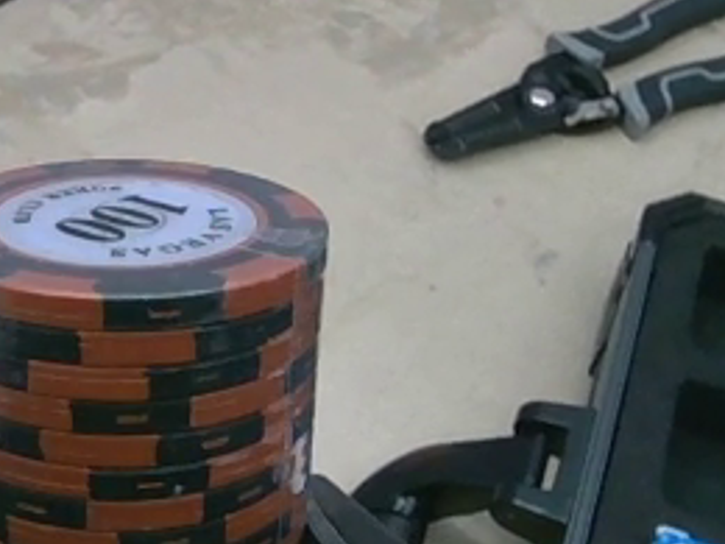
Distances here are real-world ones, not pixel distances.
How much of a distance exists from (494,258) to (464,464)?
109 millimetres

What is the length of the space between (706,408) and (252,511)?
0.260 meters

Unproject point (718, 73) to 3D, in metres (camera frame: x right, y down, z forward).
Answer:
(0.132, -0.076, 0.489)

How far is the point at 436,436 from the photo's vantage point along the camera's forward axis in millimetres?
386

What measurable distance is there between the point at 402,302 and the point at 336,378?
39mm

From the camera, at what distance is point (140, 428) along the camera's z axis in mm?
102

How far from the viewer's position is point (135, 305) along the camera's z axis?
0.098 meters

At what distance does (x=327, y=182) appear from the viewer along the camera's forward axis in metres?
0.448

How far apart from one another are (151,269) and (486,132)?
1.197 ft

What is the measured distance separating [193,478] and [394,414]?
0.936ft

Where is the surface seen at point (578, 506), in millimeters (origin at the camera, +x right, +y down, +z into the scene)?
(51, 57, 316)

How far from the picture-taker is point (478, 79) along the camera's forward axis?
0.490 metres

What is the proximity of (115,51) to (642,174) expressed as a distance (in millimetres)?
208

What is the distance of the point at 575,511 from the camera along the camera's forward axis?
1.036 ft

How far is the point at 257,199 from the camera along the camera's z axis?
12.3 cm

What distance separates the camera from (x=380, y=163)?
1.498 ft

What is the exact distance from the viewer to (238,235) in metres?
0.112

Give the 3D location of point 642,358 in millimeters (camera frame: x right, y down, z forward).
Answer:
(73, 23, 347)
